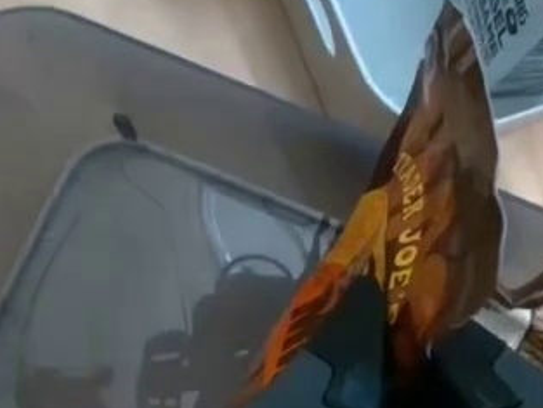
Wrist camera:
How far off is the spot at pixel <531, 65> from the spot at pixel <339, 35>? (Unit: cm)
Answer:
8.3
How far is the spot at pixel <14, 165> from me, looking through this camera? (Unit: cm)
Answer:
19.9
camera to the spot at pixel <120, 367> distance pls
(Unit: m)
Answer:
0.210
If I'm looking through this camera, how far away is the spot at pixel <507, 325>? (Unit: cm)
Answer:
13.3
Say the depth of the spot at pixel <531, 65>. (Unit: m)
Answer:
0.195
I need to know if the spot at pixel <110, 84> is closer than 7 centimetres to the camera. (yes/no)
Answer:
No.
